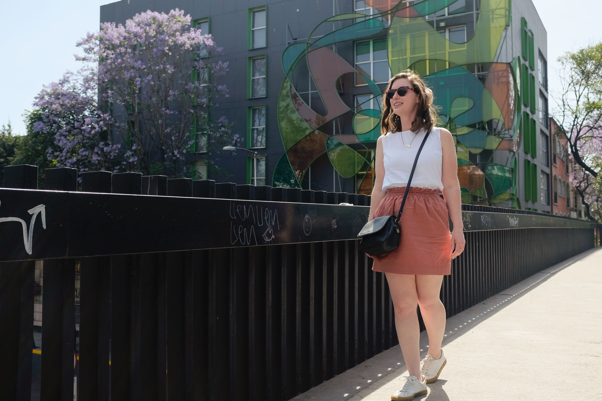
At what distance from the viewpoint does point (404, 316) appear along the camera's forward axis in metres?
3.24

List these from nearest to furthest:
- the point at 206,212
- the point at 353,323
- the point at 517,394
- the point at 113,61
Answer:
the point at 206,212, the point at 517,394, the point at 353,323, the point at 113,61

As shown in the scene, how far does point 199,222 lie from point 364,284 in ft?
7.26

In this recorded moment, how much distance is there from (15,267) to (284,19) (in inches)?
1155

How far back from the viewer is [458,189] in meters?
3.31

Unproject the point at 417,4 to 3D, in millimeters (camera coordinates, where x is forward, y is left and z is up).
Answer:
(25938, -5855, 9821)

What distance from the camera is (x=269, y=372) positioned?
3.09 metres

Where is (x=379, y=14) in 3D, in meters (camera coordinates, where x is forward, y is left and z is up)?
(26.67, -4.06, 9.59)

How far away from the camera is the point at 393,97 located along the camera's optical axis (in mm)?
3324

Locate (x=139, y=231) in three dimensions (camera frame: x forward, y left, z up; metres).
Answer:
(2.09, 0.65, -0.13)

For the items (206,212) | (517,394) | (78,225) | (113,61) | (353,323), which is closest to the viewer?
(78,225)

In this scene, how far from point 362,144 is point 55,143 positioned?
54.1ft

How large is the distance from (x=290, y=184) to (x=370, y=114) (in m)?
5.62

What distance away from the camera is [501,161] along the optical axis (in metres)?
26.0

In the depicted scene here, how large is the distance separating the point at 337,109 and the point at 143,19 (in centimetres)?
1118

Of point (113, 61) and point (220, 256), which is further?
point (113, 61)

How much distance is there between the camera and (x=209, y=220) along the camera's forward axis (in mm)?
2438

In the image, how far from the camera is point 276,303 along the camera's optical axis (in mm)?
3240

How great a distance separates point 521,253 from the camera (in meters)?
10.1

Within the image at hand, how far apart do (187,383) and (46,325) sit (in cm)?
83

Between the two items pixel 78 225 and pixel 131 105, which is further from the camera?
pixel 131 105

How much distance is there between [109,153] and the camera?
2777 cm
